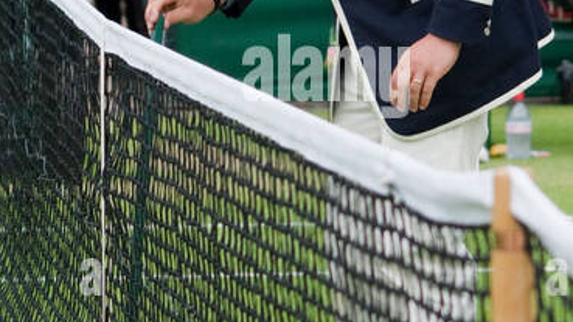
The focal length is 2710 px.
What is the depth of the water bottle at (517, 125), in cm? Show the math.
Edges: (522, 95), (524, 163)
True size ≈ 32.0 cm
Size in the image = sqrt((524 - 522)^2 + (163 - 95)^2) = 68 px
Distance = focal length * true size / size in the image = 2710 * 32.0 / 68 = 1275.3 cm
